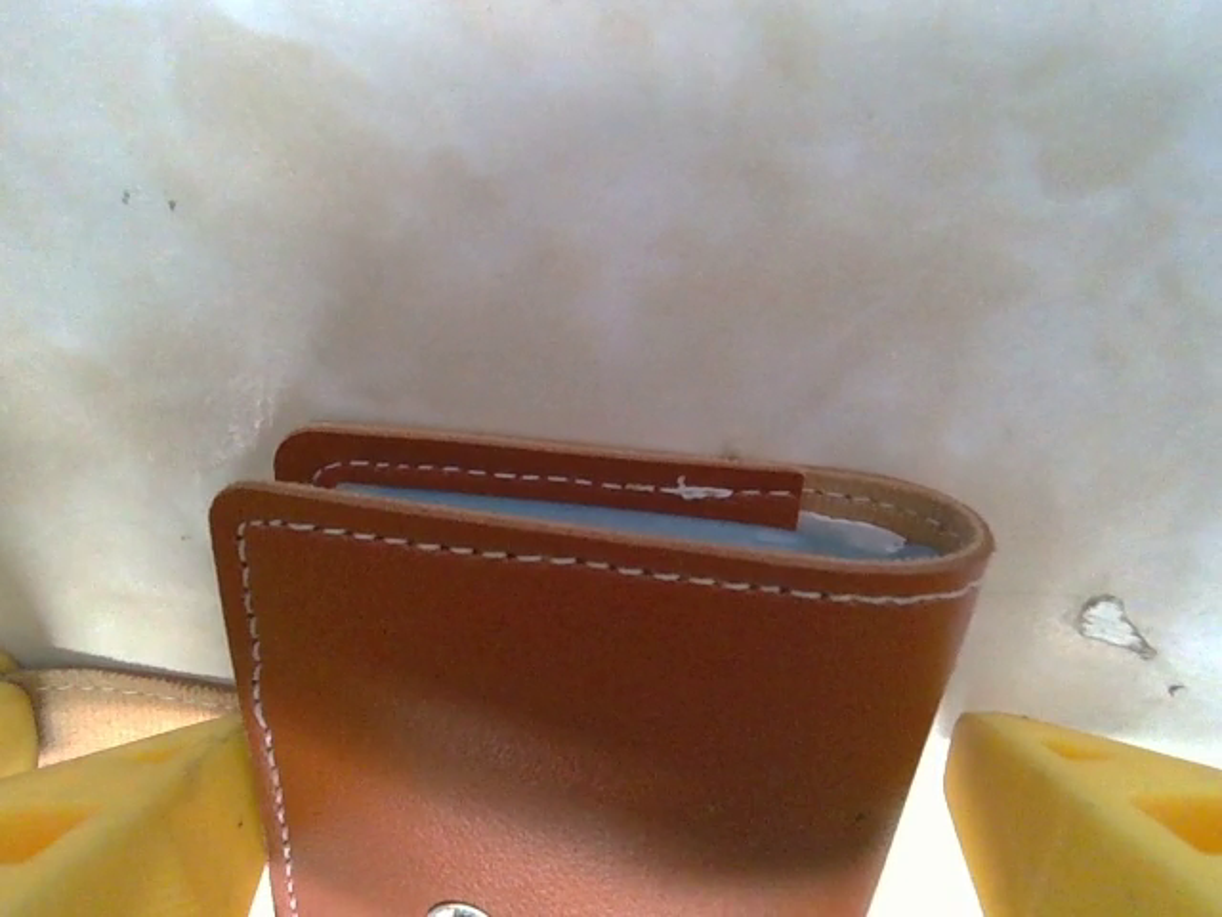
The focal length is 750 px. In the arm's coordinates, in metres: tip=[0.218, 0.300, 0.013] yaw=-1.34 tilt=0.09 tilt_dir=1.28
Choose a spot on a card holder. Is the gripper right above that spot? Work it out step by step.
Card holder: pixel (527, 711)
Going straight down, the gripper lands at: (616, 750)
Gap right in the picture ≈ -0.008 m
Gap up in the picture ≈ 0.017 m
Picture right, in the arm's axes = (cos(yaw), sin(yaw)) = (cos(-1.34), sin(-1.34)) = (0.229, -0.973)
Picture up, in the arm's axes = (-sin(yaw), cos(yaw)) = (0.973, 0.229)
Move = gap right × picture right + gap up × picture up = -0.008 × (0.229, -0.973) + 0.017 × (0.973, 0.229) = (0.015, 0.012) m
Target = tip + move = (0.218, 0.300) + (0.015, 0.012) = (0.233, 0.312) m
Distance to move = √(0.015² + 0.012²) = 0.019 m
Lined up (within 0.02 m)? 0.019 < 0.02, so yes
